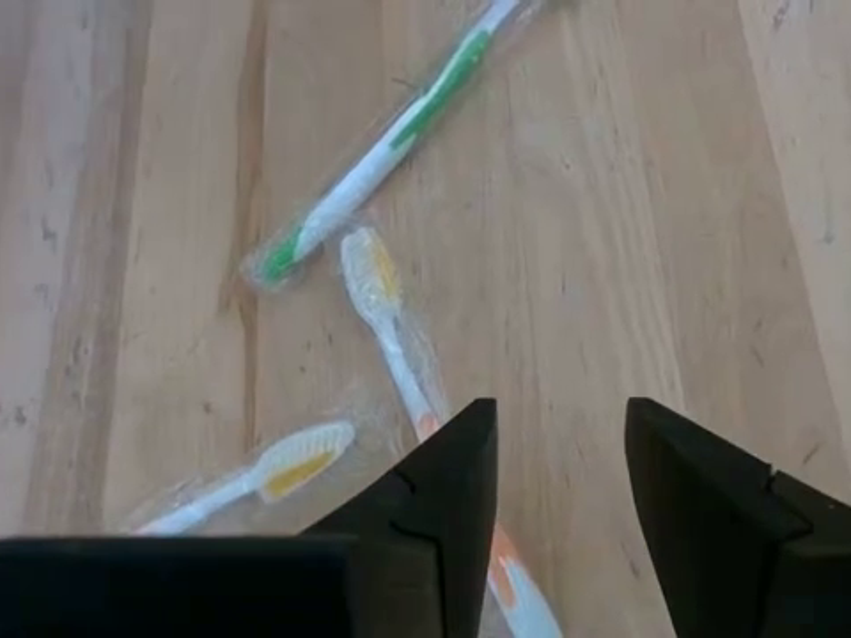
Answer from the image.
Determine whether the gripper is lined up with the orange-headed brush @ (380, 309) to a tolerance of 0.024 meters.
no
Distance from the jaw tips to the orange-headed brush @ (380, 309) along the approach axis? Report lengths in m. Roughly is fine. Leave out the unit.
0.09
